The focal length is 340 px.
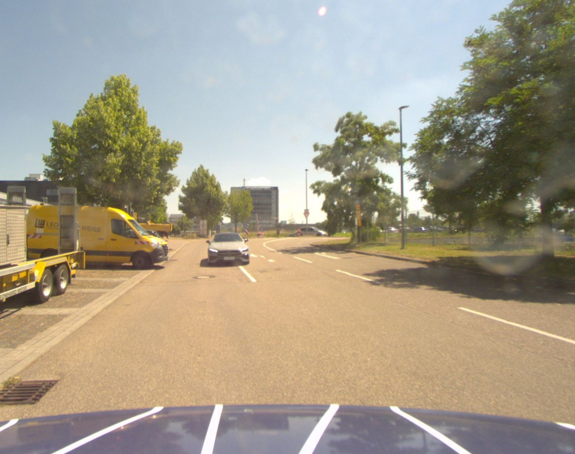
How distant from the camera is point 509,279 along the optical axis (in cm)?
1047

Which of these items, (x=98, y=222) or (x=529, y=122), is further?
(x=98, y=222)

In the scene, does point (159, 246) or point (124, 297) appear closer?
point (124, 297)

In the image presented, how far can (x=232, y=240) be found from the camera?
690 inches

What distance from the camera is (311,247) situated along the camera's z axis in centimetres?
2538

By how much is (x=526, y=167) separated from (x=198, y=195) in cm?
4487

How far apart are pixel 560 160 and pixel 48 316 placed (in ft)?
38.7

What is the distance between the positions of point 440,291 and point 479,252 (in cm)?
779

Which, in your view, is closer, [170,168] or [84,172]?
[84,172]

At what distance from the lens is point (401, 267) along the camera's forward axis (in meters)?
13.7

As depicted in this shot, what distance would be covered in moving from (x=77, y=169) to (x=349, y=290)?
39.6 ft

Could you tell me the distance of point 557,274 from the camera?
1053cm

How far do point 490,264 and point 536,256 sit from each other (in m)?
1.37

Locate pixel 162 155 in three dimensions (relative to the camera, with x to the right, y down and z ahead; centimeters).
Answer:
(-641, -365, 1651)

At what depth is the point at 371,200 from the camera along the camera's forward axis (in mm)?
24101

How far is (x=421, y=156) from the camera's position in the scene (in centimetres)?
1240

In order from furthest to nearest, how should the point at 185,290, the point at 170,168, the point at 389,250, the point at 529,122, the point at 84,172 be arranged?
the point at 389,250 > the point at 170,168 > the point at 84,172 > the point at 529,122 > the point at 185,290

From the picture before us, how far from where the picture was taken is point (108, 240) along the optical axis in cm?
1274

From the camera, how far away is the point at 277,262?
53.5 feet

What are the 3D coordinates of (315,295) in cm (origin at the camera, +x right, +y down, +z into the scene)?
(58, 169, 867)

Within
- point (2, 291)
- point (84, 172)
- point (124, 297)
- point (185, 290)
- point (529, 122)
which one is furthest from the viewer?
point (84, 172)

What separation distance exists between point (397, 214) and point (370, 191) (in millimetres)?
2162

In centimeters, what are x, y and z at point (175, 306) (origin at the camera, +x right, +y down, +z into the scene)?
(-257, 181, 738)
